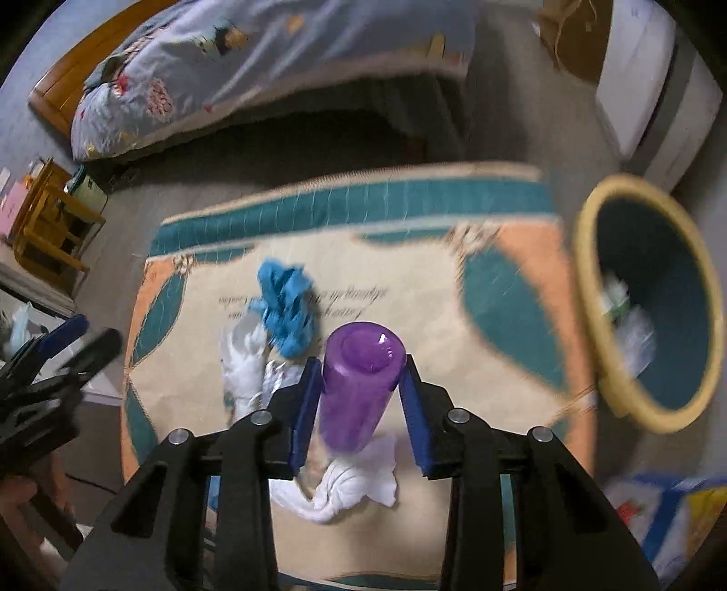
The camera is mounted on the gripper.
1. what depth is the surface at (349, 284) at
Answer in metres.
0.239m.
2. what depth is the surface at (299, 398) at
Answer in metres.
0.089m.
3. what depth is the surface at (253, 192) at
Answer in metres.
0.645m.
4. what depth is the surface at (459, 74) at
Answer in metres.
0.262m.
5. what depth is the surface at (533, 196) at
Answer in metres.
0.224m.
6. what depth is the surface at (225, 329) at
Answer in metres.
0.252m.
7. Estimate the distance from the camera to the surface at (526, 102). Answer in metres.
0.600m.
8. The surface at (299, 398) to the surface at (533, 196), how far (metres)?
0.270m.
